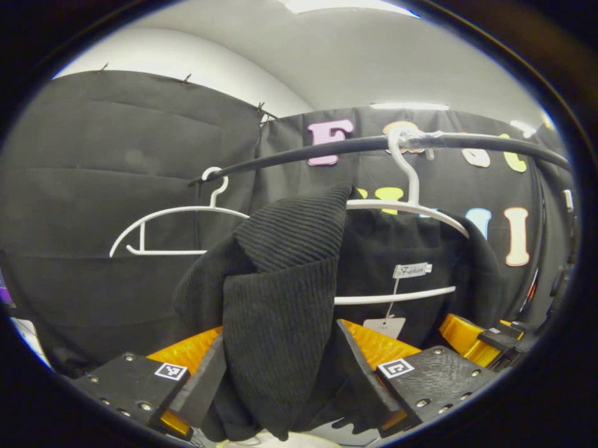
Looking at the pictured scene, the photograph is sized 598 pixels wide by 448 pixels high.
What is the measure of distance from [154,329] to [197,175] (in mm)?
915

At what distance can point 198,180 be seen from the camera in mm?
437

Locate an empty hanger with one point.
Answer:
[175,218]

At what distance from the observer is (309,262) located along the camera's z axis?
0.11m

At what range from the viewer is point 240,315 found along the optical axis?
0.11m

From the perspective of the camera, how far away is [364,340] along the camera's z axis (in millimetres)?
105

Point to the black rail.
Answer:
[318,152]

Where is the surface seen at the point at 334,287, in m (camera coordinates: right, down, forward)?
(0.021, 0.042, 0.110)

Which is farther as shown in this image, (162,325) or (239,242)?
(162,325)

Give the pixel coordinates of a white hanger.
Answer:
(412, 208)

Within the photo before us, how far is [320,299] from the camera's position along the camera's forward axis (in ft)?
0.34

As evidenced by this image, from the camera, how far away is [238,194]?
112.0 centimetres

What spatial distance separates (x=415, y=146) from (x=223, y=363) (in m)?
0.27

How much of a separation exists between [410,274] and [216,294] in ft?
0.63

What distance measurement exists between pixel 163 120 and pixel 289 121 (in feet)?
2.70

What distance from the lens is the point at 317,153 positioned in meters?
0.24

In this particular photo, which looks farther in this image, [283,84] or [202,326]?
[283,84]

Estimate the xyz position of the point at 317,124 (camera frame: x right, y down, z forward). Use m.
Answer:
(0.132, -0.721, 1.128)

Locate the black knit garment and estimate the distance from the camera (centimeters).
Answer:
(281,298), 10.5 centimeters

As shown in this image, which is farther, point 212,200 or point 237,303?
point 212,200

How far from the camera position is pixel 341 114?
107.3 cm
